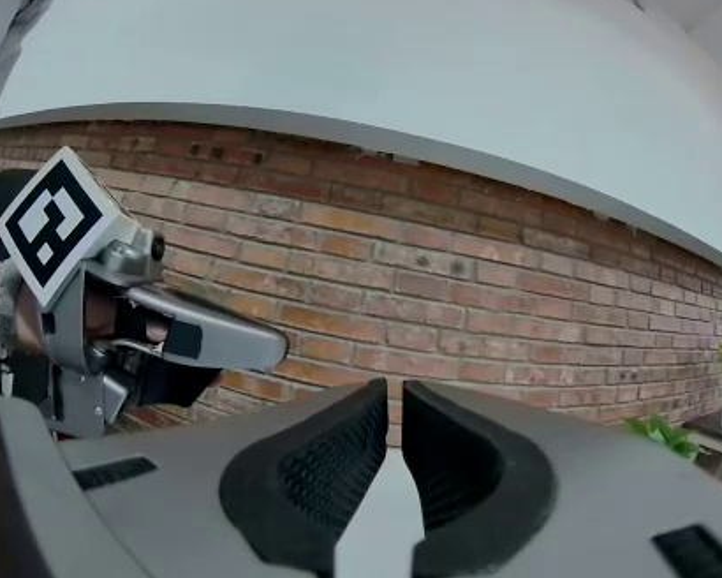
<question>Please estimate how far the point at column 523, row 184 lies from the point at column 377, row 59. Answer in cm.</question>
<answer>~47.9 cm</answer>
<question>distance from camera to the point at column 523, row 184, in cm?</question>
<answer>It's 56.1 cm away.</answer>
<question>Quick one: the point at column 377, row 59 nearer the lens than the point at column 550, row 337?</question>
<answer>Yes</answer>
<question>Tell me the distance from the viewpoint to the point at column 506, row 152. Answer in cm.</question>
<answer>47.7 cm.</answer>
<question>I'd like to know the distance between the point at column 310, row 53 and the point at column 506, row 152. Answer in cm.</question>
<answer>It's about 51.9 cm.</answer>
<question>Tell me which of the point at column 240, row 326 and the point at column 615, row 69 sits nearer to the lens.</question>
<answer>The point at column 240, row 326, it seems.</answer>
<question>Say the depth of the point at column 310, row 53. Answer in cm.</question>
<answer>48.5 cm from the camera.</answer>
